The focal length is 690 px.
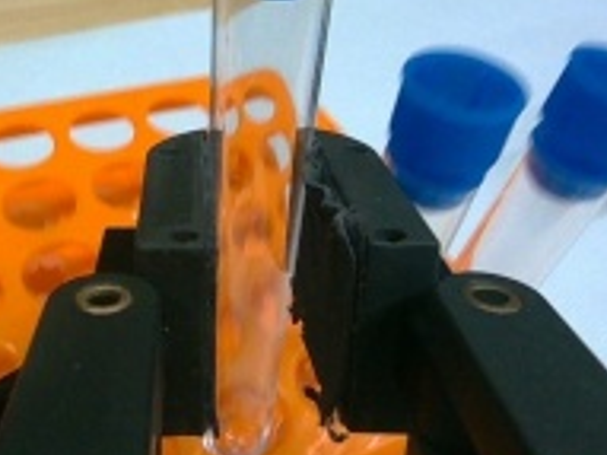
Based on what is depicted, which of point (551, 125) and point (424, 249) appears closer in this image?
point (424, 249)

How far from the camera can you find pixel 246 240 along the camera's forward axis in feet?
0.270

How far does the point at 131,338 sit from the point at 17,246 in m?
0.098

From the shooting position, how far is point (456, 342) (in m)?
0.071

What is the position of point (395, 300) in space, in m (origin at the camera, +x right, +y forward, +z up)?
(0.010, 0.079, -0.008)

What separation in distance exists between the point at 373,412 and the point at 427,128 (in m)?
0.037

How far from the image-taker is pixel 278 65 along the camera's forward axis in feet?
0.227

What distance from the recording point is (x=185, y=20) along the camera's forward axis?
0.319 metres

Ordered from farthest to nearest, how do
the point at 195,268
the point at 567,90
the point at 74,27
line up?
the point at 74,27 > the point at 567,90 > the point at 195,268

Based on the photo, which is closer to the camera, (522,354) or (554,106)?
(522,354)

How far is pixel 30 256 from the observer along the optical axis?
15.0cm

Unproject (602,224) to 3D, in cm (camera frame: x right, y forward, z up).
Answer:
(10.7, 27.1, 0.2)

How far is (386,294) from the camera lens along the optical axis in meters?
0.079

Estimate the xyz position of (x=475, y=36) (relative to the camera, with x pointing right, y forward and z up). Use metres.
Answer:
(0.084, 0.355, 0.096)

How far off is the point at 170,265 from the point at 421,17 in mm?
313

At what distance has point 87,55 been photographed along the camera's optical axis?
0.942 feet

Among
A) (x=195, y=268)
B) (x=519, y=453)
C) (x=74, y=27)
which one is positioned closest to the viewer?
(x=519, y=453)

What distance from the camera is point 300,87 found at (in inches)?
2.82

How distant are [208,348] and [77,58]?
23.3cm

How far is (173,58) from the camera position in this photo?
29.6 centimetres

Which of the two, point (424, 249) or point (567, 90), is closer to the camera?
point (424, 249)

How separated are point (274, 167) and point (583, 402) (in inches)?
1.43
